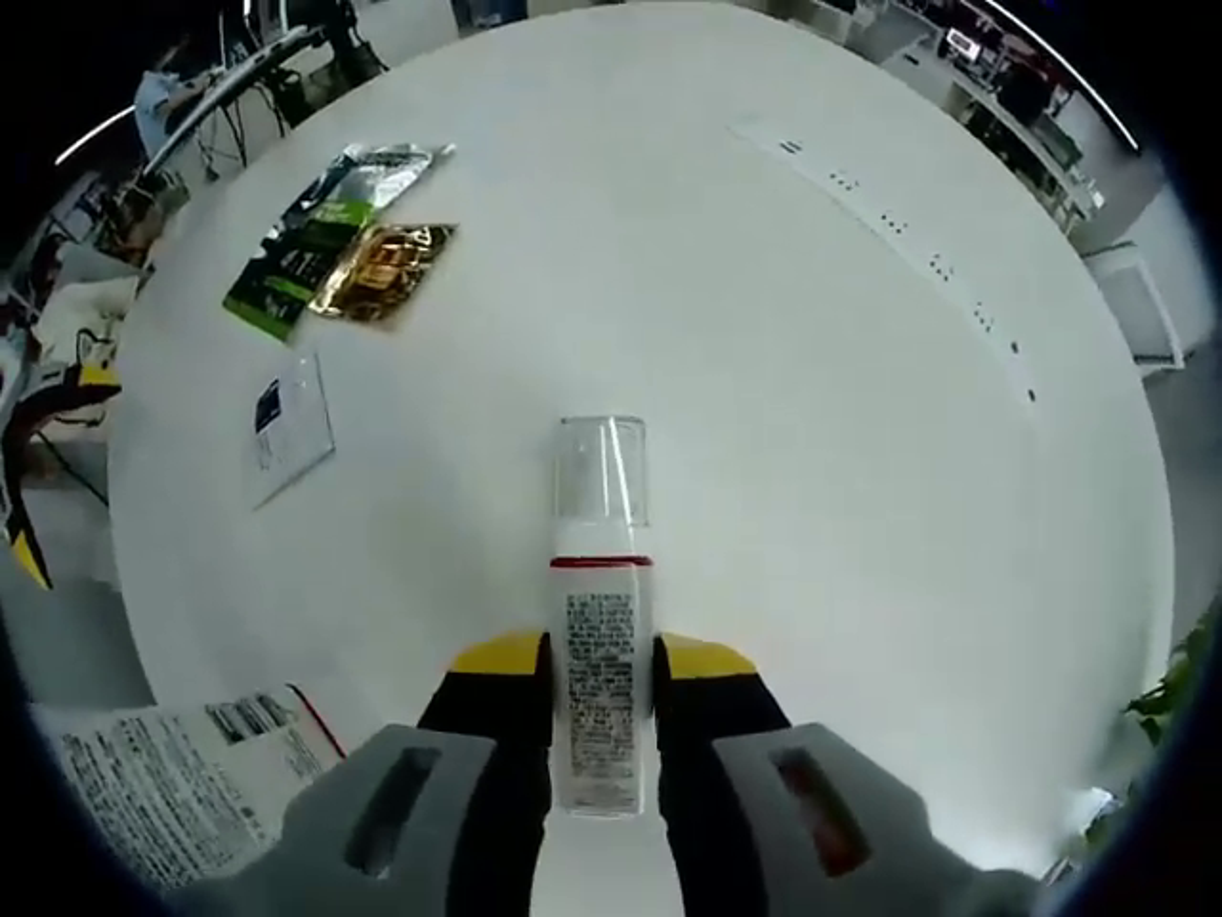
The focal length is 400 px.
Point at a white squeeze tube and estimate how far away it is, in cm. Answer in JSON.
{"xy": [600, 564], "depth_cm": 10.0}
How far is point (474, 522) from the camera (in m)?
0.135
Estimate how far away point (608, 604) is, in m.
0.098
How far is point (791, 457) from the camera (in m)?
0.139
